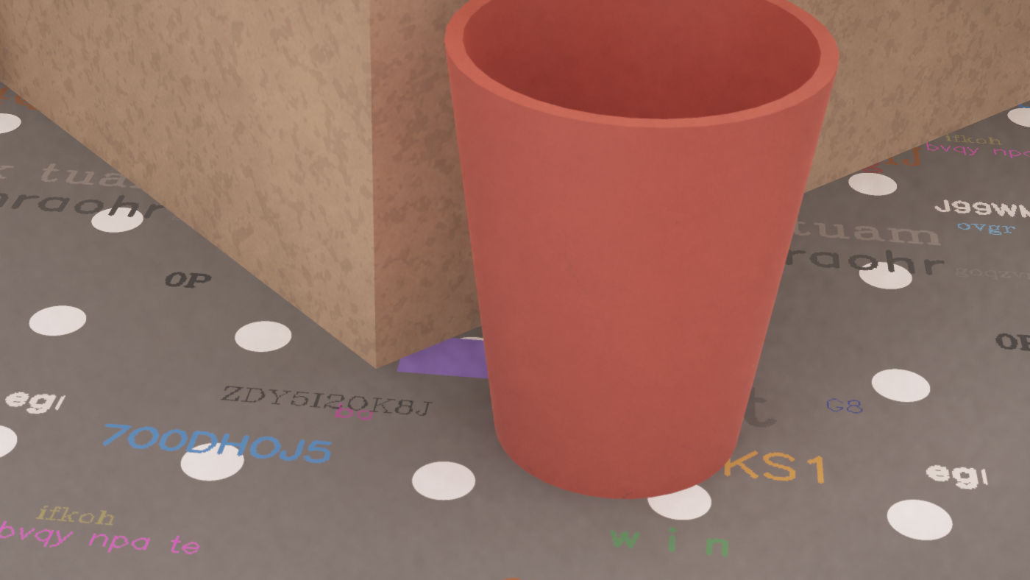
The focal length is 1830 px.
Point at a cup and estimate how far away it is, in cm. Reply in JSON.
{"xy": [631, 221], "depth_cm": 28.9}
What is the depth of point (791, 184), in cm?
29.9
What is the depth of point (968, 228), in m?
0.416
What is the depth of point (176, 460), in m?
0.334
